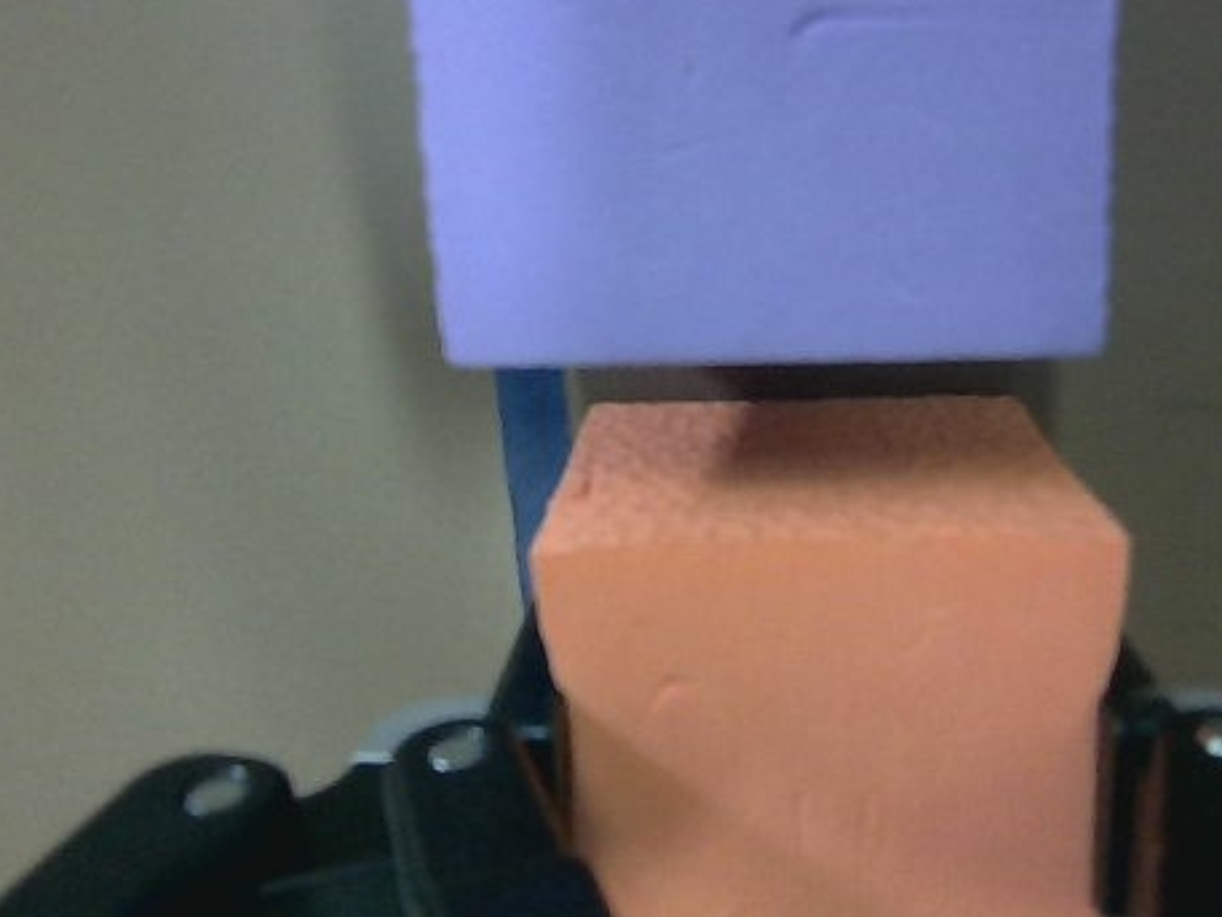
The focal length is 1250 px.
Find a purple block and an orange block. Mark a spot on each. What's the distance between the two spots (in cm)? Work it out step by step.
Purple block: pixel (755, 4), depth ≈ 10.4 cm
Orange block: pixel (835, 699), depth ≈ 12.2 cm
Gap across the image ≈ 6.4 cm
Depth gap = 12.2 − 10.4 = 1.8 cm
Straight-line distance = √(gap across the image² + depth gap²) = √(6.4² + 1.8²) = 6.6 cm
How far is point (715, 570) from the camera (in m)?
0.120
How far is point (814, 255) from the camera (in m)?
0.108
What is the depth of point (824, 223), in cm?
10.8
